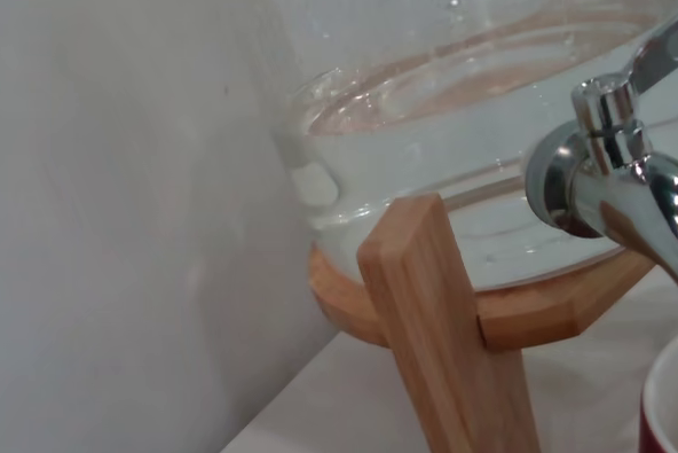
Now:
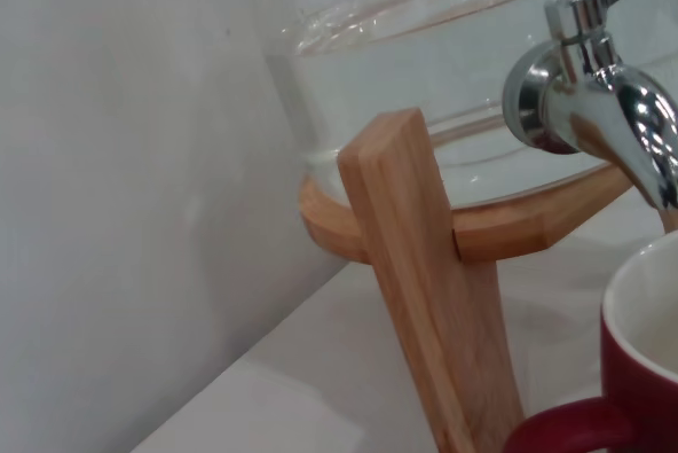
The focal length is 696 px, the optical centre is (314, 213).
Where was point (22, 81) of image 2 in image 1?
[18, 156]
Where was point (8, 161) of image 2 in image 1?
[5, 239]
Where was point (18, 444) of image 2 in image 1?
out of view
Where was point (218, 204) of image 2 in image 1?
[221, 265]
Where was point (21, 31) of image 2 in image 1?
[15, 105]
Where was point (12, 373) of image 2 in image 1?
out of view
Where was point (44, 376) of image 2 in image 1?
out of view
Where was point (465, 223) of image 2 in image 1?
[490, 308]
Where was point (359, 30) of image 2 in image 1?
[367, 104]
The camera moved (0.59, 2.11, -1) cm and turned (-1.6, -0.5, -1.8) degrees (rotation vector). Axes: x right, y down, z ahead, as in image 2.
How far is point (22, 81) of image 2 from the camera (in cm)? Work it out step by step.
Same point in image 1: (18, 156)
Lens distortion: small
Corrected for the turn = (18, 156) rotated by (1.6, 0.5, 1.8) degrees = (27, 127)
Shift in y = 127 - 81 = 46 px
Pixels from centre = 127 - 213 = -86 px
Depth = (focal length · move down - pixels from centre · move ahead) / shift = (696 · 2.11 - (-86) · (-1)) / 46 = (1468.56 - 86) / 46 = 1382.56 / 46 = 30.1 cm
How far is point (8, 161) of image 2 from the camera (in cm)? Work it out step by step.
Same point in image 1: (5, 239)
Lens distortion: small
Corrected for the turn = (5, 239) rotated by (1.6, 0.5, 1.8) degrees = (12, 210)
Shift in y = 210 - 161 = 49 px
Pixels from centre = 210 - 213 = -3 px
Depth = (focal length · move down - pixels from centre · move ahead) / shift = (696 · 2.11 - (-3) · (-1)) / 49 = (1468.56 - 3) / 49 = 1465.56 / 49 = 29.9 cm
